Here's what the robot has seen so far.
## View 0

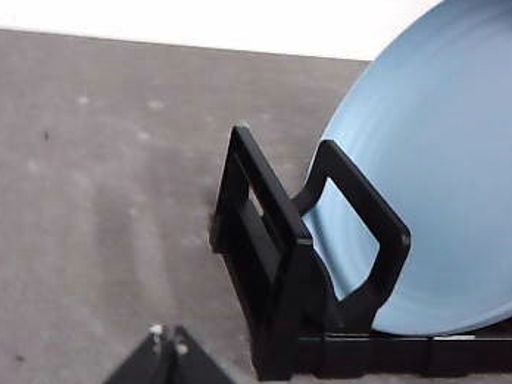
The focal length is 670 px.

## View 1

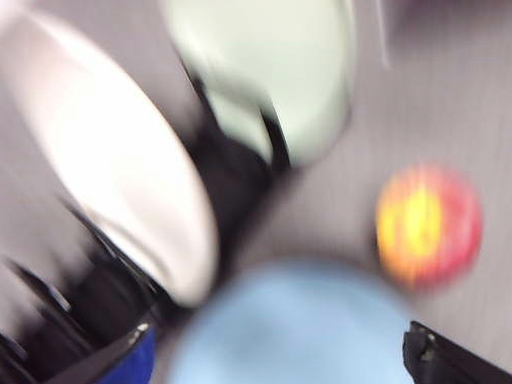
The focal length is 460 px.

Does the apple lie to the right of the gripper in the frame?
yes

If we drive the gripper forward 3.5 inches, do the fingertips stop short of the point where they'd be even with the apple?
yes

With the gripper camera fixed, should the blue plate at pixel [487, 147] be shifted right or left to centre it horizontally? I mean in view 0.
left

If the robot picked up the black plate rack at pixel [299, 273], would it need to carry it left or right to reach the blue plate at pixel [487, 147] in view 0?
right

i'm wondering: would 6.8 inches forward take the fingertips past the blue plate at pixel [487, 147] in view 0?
no

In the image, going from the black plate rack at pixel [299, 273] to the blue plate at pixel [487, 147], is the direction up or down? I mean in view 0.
up

